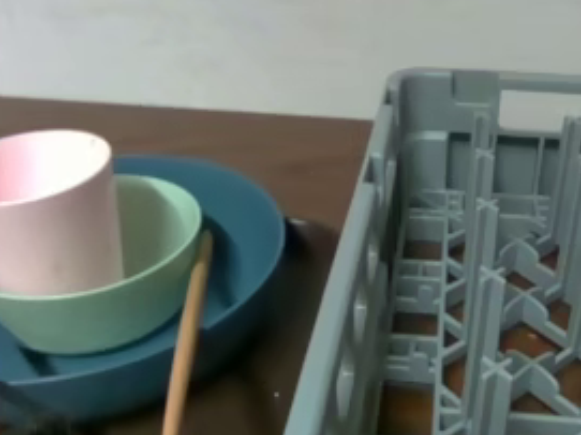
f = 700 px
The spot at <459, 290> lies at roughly 38.1 centimetres from the camera.
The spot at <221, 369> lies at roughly 35.4 centimetres from the camera.
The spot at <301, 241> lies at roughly 44.8 centimetres from the camera.
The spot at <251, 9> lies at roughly 59.7 centimetres from the camera.
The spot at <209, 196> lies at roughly 42.1 centimetres from the camera.
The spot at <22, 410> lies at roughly 30.4 centimetres from the camera.
